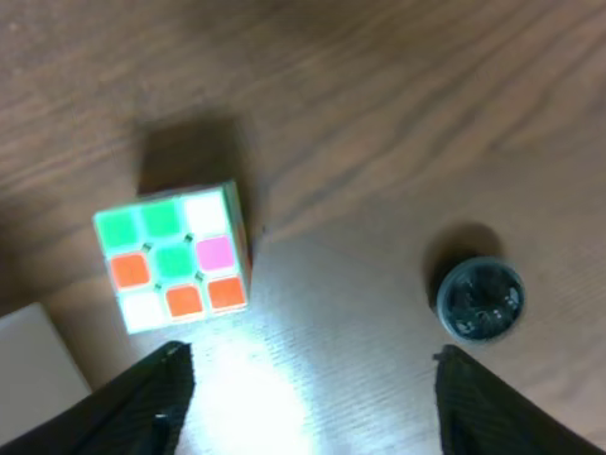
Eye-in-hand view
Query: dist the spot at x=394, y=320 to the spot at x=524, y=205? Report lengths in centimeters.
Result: The distance is about 10.7 centimeters.
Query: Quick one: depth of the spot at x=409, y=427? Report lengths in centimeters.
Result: The spot at x=409, y=427 sits about 27.0 centimeters away.
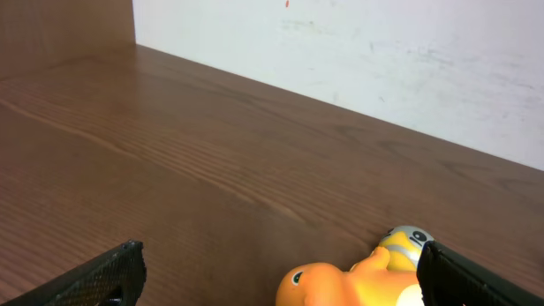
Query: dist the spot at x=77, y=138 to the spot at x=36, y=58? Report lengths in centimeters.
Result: The distance is about 25.6 centimeters.
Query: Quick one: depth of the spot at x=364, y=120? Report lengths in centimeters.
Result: The spot at x=364, y=120 sits about 58.3 centimeters away.
